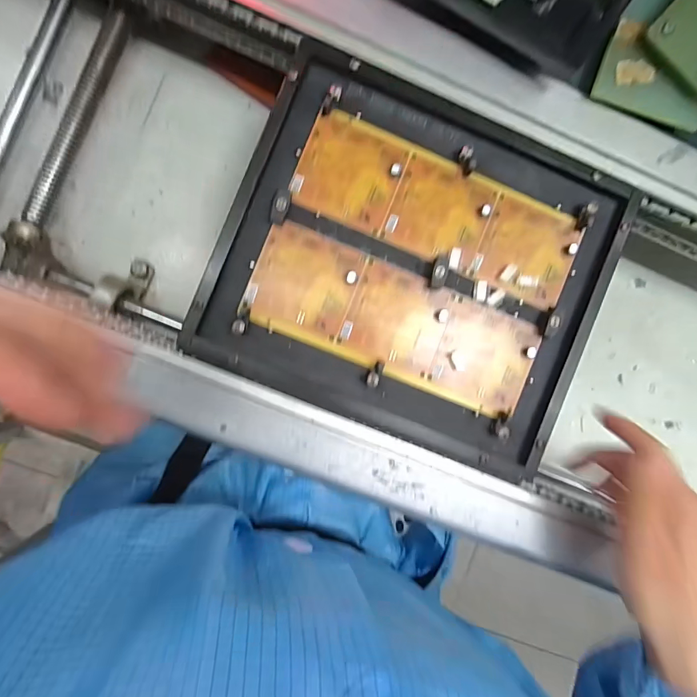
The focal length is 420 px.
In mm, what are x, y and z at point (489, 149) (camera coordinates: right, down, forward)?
(103, -145, 302)

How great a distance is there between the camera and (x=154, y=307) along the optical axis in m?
0.39

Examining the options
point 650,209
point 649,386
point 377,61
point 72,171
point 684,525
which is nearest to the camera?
point 684,525

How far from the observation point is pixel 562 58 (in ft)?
0.88

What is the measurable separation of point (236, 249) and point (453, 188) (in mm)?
162

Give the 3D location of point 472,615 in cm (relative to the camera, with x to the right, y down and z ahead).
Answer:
(30.2, 65.4, 102.1)

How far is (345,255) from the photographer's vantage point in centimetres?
29.8

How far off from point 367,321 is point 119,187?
26.9 centimetres

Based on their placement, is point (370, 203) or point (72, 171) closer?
point (370, 203)

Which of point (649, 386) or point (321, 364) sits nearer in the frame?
point (321, 364)

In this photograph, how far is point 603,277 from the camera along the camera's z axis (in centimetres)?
30.6

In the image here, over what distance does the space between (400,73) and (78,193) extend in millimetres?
301

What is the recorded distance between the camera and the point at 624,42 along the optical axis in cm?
28.6

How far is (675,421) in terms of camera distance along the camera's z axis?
0.43 meters

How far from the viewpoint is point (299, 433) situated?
11.51 inches

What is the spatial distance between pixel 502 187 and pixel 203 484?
33.0 cm

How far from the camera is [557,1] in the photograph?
248mm

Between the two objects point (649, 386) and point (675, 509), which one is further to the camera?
point (649, 386)

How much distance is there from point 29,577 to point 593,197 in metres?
0.41

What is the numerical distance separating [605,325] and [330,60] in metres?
0.36

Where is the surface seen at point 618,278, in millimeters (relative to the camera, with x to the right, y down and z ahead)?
(281, -73, 432)

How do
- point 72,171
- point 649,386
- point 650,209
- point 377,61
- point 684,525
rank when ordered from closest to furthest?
1. point 684,525
2. point 377,61
3. point 650,209
4. point 72,171
5. point 649,386

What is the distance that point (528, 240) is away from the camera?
1.007ft
